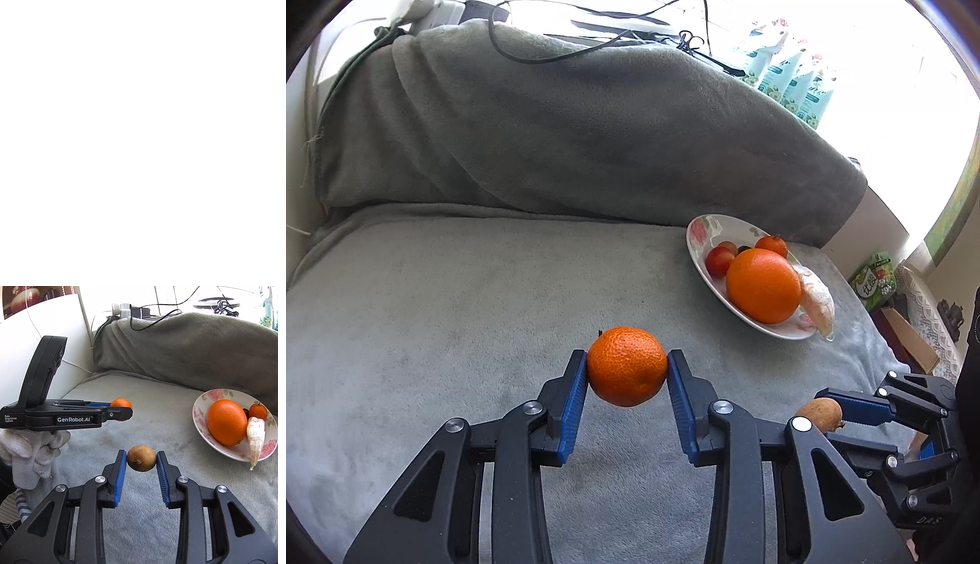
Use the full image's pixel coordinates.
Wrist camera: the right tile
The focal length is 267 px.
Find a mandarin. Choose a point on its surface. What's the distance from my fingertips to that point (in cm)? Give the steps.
Where the fingertips would meet: at (626, 358), depth ≈ 13.1 cm
Mandarin: at (627, 366), depth ≈ 10.2 cm
Forward = object depth − fingertip depth = 10.2 − 13.1 = -2.9 cm
Right of the fingertips ≈ 0.0 cm
Down from the fingertips ≈ -0.4 cm
Straight-line distance = √(forward² + right² + down²) = √((-2.9)² + 0.0² + (-0.4)²) = 2.9 cm
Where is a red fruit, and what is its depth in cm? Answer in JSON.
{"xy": [718, 262], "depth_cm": 24.9}
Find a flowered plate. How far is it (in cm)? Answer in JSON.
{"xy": [698, 236], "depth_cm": 26.9}
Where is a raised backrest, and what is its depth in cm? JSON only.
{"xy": [568, 139], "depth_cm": 19.8}
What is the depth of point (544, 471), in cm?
11.6
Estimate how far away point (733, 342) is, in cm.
21.6
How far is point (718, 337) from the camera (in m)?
0.21
